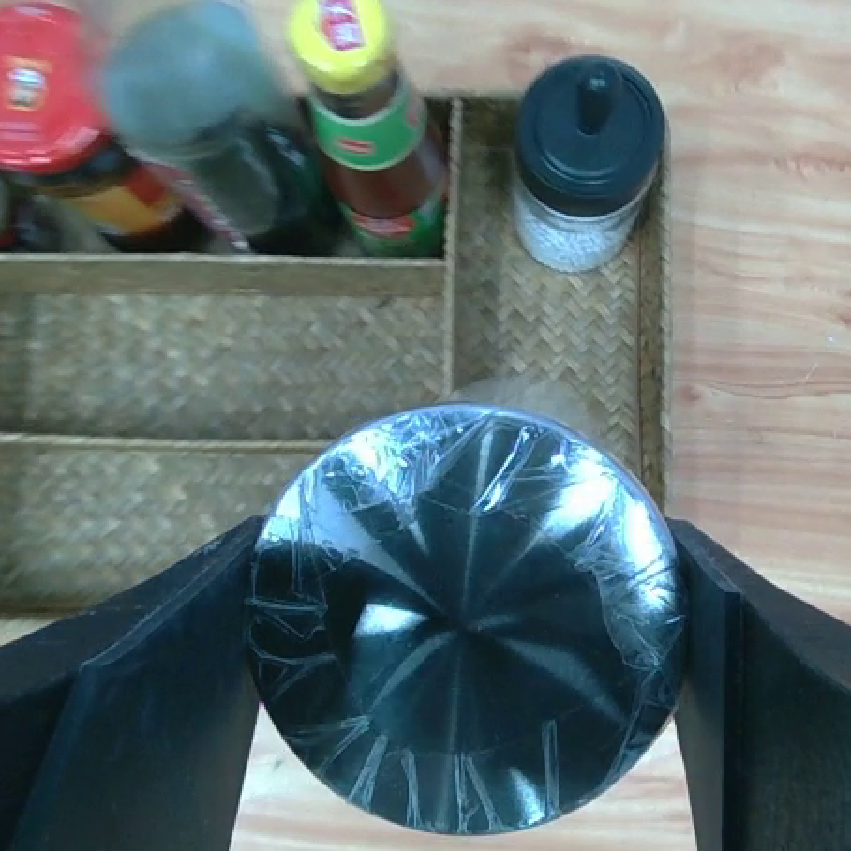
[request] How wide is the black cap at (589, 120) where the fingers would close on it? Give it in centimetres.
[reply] 6.1 cm
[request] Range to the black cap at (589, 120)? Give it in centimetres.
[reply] 31.9 cm from the camera.
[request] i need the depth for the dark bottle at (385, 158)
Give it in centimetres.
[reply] It's 30.4 cm away.
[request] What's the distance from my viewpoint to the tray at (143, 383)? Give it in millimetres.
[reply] It's 430 mm away.
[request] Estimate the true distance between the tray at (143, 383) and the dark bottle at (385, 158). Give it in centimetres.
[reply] I get 20.9 cm.
